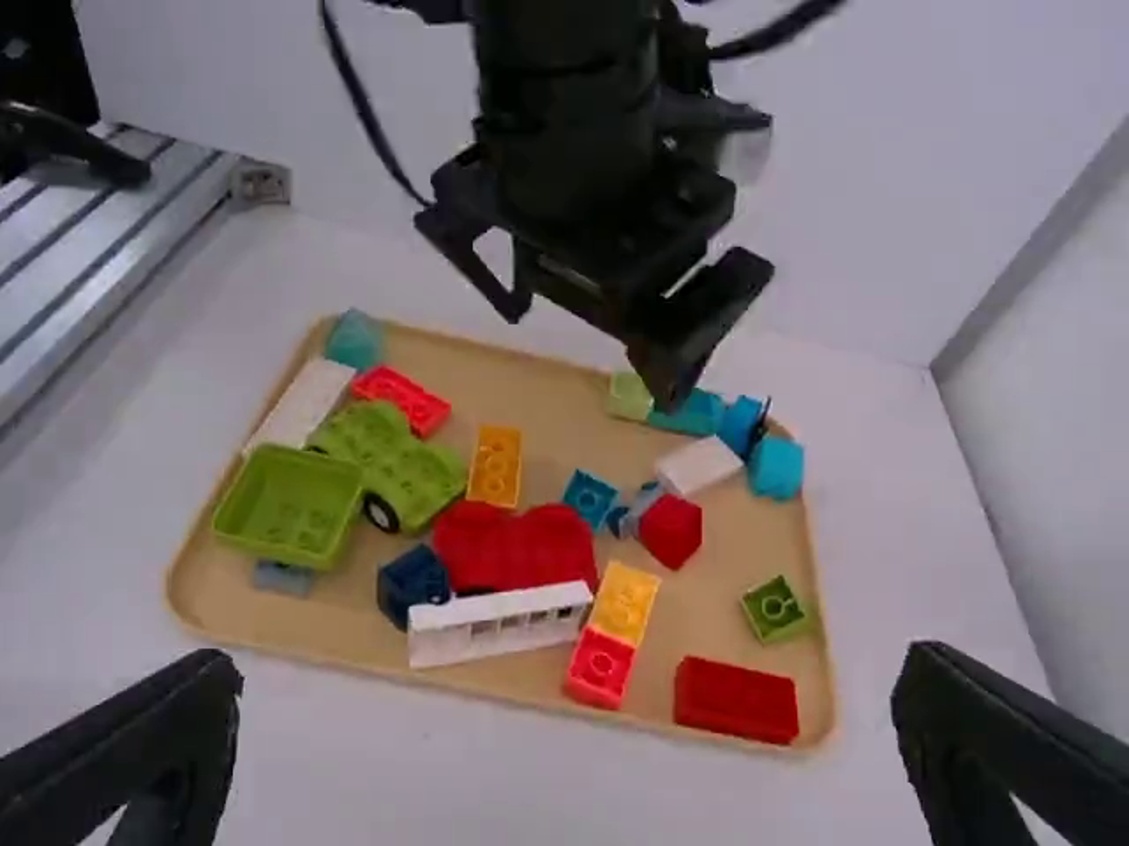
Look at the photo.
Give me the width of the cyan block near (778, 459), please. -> 3.9 cm
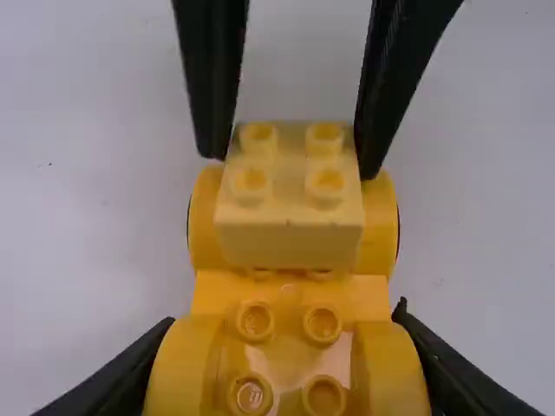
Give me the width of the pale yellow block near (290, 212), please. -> 3.1 cm
